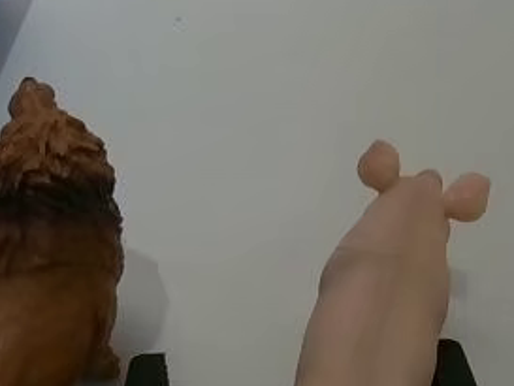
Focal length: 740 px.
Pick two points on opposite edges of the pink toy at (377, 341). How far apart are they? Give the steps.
True size ≈ 2.8 cm
Opposite edges: (309, 324), (433, 356)
Apparent size = √((433 − 309)² + (356 − 324)²) = 128 px
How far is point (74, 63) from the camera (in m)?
0.254
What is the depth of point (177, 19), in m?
0.267
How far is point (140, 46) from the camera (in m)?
0.260
